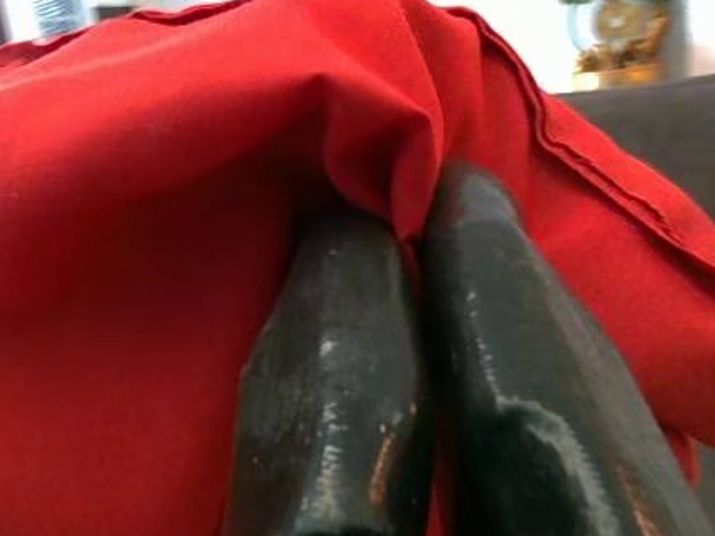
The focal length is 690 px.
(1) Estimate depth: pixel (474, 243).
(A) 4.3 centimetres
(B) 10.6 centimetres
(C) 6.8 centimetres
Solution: (C)
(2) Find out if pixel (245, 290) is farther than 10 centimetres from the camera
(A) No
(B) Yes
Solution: (A)
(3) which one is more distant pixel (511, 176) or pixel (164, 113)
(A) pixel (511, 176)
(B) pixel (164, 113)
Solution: (A)
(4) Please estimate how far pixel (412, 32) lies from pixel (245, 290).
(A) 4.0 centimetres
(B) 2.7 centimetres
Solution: (A)
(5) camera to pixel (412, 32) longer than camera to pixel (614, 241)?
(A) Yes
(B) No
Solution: (B)
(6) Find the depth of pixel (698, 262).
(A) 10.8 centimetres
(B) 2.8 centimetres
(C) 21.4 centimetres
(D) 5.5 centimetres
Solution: (A)
